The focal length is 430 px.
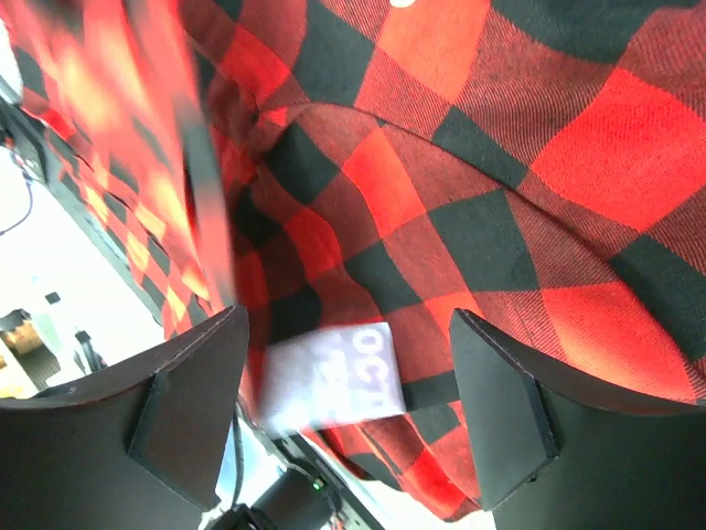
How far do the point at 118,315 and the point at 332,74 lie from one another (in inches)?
23.95

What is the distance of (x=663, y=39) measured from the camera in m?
0.102

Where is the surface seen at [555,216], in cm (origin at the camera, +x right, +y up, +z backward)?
(6.7, 1.6, -14.3)

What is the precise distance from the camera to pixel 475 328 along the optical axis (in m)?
0.122

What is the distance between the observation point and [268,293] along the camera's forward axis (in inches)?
11.76

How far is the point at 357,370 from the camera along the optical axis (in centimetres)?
24.9

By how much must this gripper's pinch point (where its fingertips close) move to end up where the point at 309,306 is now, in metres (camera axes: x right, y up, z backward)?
(-0.027, -0.009, -0.134)

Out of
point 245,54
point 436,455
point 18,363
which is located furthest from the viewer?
point 18,363

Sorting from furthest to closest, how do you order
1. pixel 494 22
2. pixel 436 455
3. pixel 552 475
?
pixel 436 455 → pixel 494 22 → pixel 552 475

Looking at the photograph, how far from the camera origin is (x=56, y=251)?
732 millimetres

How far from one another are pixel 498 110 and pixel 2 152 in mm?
768

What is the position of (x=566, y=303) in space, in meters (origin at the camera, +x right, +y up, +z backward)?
(0.074, -0.013, -0.150)

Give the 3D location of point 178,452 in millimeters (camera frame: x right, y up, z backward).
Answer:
(-38, -40, -92)

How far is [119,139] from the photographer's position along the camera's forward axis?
36.4cm

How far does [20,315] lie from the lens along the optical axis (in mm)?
1260

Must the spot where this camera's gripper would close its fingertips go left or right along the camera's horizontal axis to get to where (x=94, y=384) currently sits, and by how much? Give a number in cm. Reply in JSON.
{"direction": "left", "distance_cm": 4.5}

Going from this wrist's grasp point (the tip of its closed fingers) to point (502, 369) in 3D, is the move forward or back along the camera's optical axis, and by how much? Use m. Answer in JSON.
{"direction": "back", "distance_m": 0.051}

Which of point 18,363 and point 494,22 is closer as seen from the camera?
point 494,22

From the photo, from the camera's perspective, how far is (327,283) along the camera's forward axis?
26.4 cm

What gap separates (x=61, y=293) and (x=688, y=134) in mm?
1035

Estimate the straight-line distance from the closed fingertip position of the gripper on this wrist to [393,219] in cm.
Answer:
6.6

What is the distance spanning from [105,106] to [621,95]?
1.233 feet

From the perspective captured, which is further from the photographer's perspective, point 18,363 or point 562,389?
point 18,363

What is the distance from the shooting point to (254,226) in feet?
0.912

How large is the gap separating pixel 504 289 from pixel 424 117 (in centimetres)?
7.3

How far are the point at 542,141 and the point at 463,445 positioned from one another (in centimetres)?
18.6
